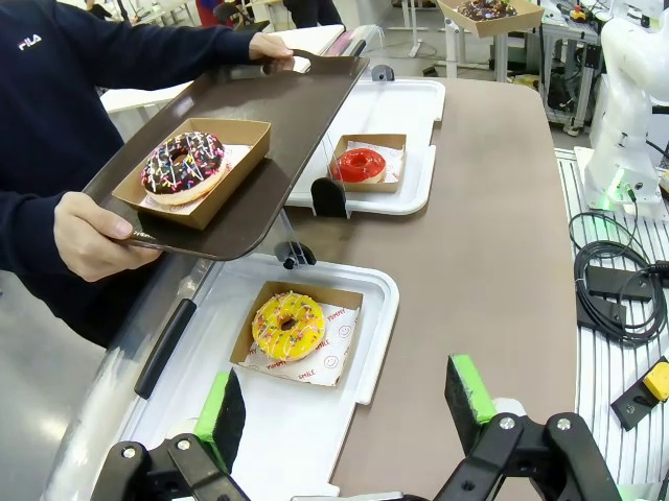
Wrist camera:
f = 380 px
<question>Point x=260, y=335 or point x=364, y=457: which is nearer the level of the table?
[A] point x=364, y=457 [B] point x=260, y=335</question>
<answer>[A]</answer>
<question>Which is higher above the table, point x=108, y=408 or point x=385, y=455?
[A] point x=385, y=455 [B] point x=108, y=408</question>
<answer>[B]</answer>
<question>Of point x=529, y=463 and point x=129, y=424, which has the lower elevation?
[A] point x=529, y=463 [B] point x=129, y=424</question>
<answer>[B]</answer>
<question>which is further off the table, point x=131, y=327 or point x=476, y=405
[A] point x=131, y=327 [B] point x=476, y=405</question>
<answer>[B]</answer>
